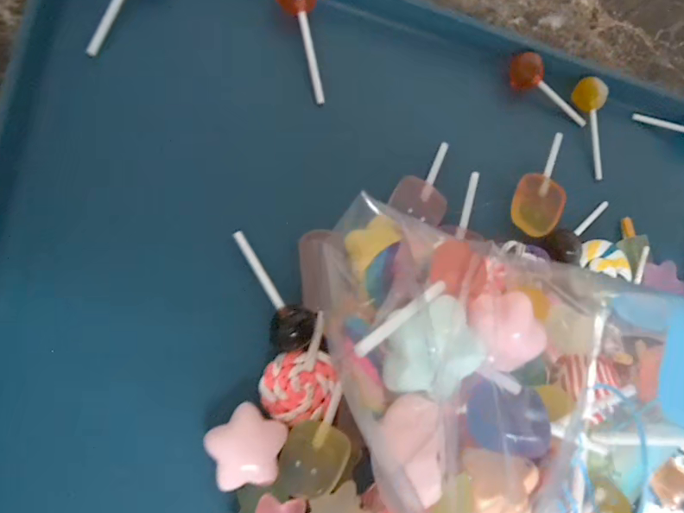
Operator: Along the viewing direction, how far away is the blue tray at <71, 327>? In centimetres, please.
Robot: 19.2 centimetres from the camera.
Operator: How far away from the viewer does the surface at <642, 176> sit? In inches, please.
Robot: Estimated at 9.6 inches.
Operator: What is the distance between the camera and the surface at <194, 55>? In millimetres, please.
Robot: About 213 millimetres from the camera.
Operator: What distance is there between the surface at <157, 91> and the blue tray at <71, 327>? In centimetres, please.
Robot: Somewhere around 7.5 centimetres.
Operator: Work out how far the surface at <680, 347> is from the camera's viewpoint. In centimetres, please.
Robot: 10.8 centimetres, roughly.
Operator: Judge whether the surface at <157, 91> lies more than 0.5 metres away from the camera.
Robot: no
